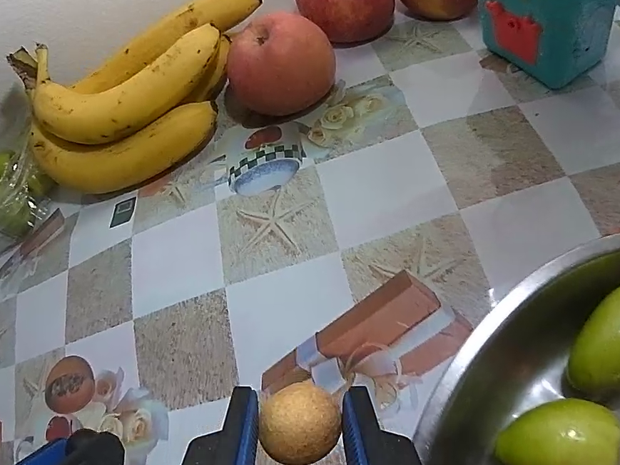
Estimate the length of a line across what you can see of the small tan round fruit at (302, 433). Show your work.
Real span ≈ 2.4 cm
Edges: (281, 390), (316, 461)
Span in pixels = sqrt((316 - 281)^2 + (461 - 390)^2) = 79 px
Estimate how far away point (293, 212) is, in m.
0.251
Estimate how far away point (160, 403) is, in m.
0.235
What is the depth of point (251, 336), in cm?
23.0
